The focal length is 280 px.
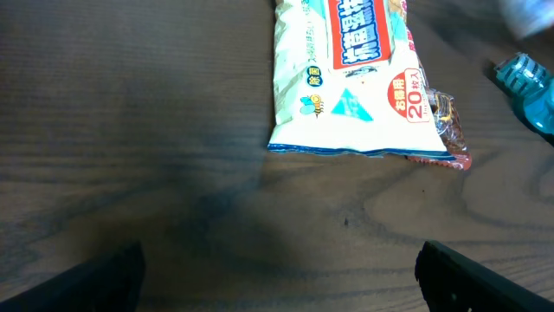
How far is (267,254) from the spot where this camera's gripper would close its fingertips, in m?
0.079

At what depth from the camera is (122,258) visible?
0.083 m

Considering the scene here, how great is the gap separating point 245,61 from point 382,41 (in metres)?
0.104

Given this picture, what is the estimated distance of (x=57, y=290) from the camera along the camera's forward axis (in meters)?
0.061

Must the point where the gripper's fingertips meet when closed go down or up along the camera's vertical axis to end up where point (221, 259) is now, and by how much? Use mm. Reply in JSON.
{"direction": "down", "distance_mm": 26}

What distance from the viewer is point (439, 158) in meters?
0.208

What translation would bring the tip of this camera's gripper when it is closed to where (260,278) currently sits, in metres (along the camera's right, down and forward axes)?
(-0.009, 0.037, 0.068)

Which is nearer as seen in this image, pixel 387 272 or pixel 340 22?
pixel 387 272

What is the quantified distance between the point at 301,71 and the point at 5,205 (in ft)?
0.612

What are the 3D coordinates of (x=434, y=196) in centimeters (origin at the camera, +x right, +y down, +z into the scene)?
(12.5, 3.2, 22.4)

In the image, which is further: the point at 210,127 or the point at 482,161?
the point at 482,161

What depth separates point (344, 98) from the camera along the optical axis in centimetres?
19.3

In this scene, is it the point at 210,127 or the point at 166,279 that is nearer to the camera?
the point at 166,279

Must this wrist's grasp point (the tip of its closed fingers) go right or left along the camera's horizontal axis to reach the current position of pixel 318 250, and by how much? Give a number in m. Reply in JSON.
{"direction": "right", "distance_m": 0.027}

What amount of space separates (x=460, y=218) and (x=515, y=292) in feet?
0.619

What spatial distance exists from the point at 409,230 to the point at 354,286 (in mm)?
62

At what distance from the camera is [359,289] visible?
0.582 ft

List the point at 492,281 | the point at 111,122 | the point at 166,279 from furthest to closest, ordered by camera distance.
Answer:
the point at 111,122, the point at 166,279, the point at 492,281

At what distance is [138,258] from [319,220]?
12.1 centimetres

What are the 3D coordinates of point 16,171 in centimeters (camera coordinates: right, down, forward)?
(-14.2, 0.8, 15.0)

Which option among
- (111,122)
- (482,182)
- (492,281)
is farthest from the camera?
(482,182)

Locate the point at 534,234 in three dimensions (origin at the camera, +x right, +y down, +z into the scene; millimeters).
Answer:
(218, 66, 237)

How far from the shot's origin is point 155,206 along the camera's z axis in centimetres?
16.3

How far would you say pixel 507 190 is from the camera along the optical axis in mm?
250

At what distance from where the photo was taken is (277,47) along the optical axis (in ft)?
0.728

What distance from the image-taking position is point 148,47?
0.205 meters

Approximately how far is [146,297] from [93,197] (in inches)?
2.46
